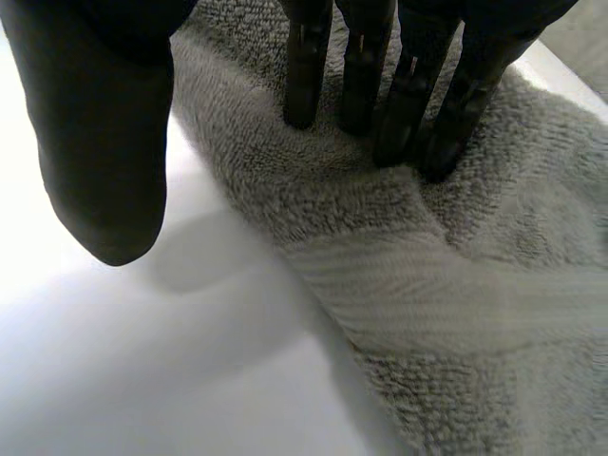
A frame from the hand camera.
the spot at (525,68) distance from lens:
52 centimetres
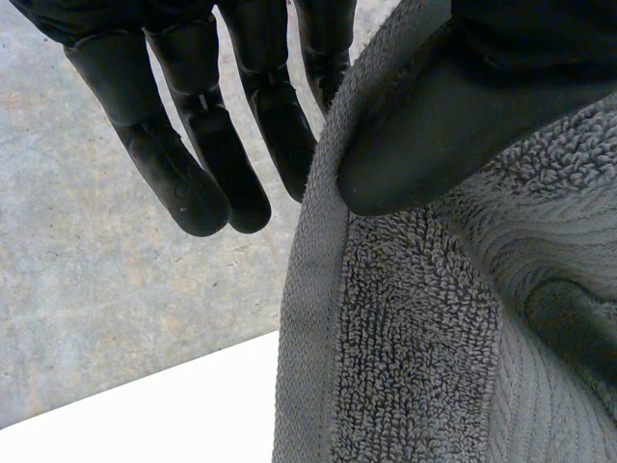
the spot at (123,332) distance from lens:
54 centimetres
